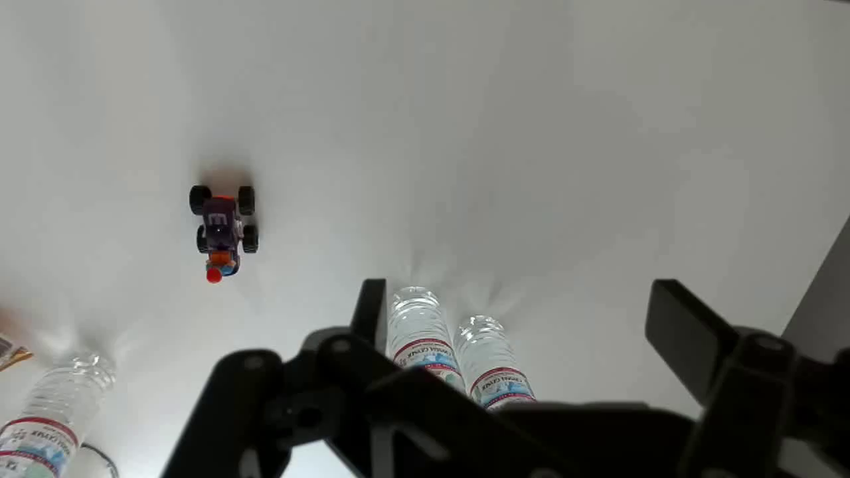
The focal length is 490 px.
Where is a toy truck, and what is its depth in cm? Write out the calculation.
Position in the image: (220, 222)
Endpoints: (221, 195), (228, 275)
Apparent size = sqrt((228 - 221)^2 + (275 - 195)^2) = 80 px
True size: about 7.3 cm
Distance from the camera = focal length * true size / apparent size = 490 * 7.3 / 80 = 44.7 cm
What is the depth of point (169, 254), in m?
0.486
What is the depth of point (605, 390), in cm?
68.2
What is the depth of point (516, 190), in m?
0.514
